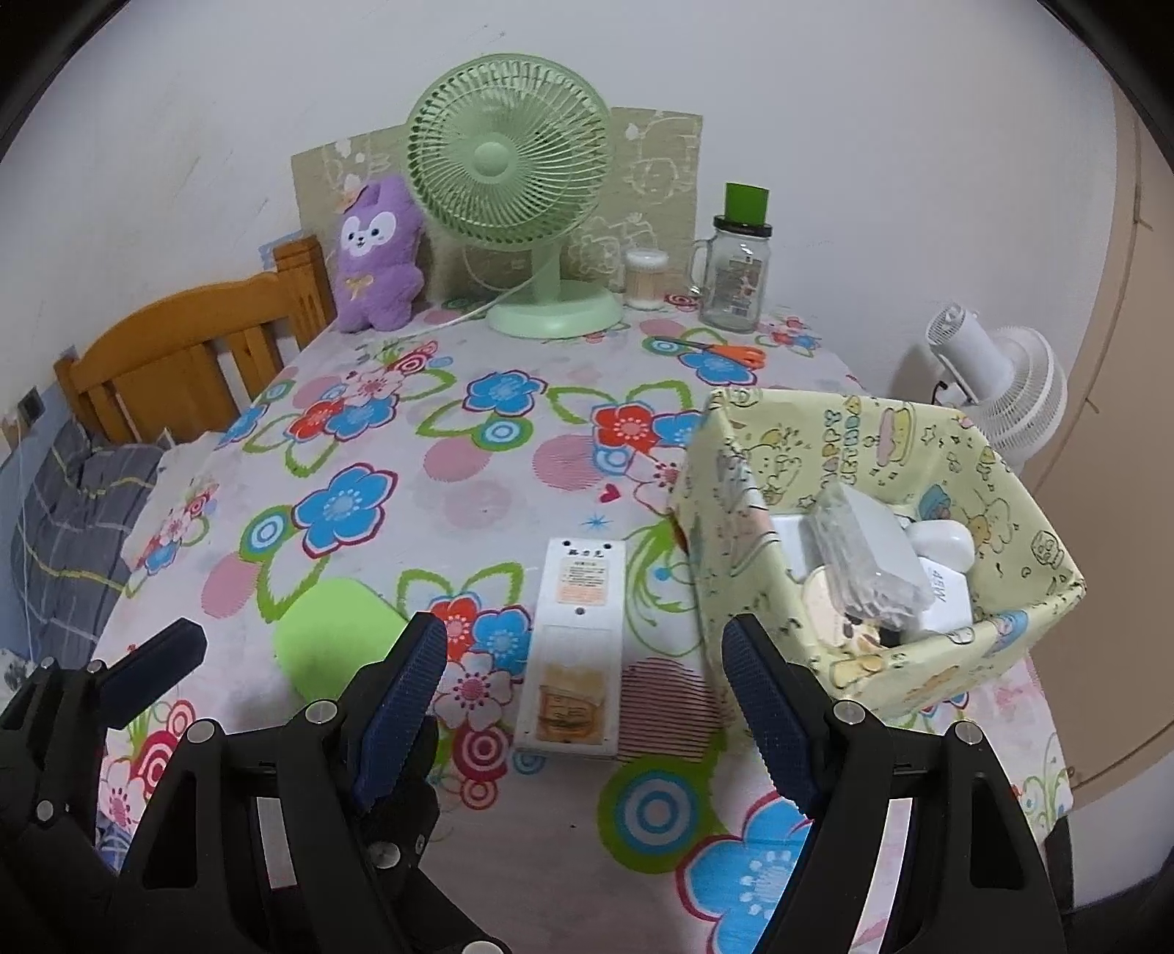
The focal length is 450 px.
<question>The purple plush seen at (375, 257) would vanish from the frame earliest under a pan in which direction, left or right?
a) right
b) left</question>
<answer>a)</answer>
<question>If the column index for the white remote seen at (577, 646) were accidentally copied from the purple plush seen at (375, 257), would it be too large or too small, with columns numbered left to right?
a) too small
b) too large</question>
<answer>a)</answer>
